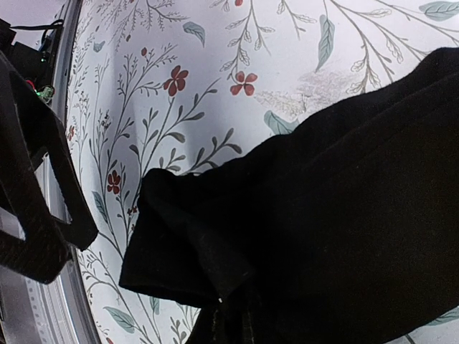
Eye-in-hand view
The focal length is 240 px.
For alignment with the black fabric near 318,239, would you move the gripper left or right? Relative to the gripper, the black fabric near 318,239 is on the right.
